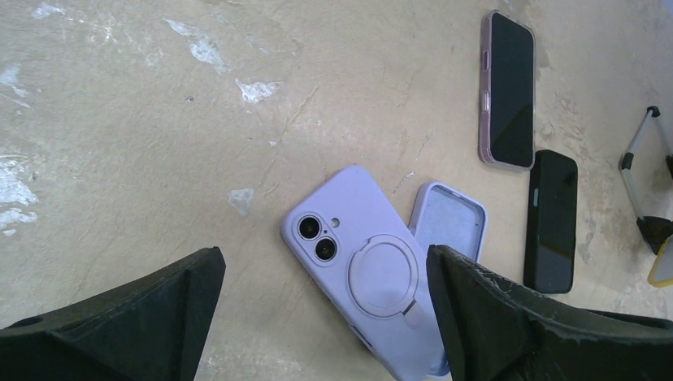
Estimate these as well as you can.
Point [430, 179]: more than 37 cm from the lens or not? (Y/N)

N.

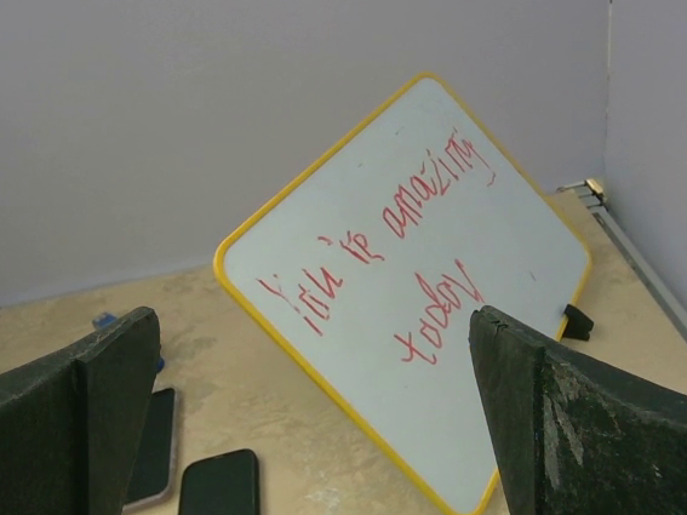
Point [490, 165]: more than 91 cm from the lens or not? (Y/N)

N.

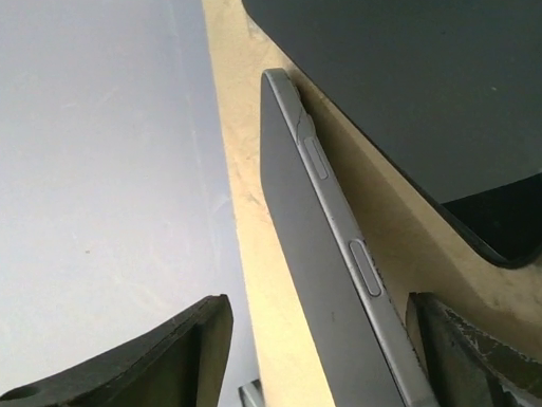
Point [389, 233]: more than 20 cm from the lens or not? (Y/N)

N.

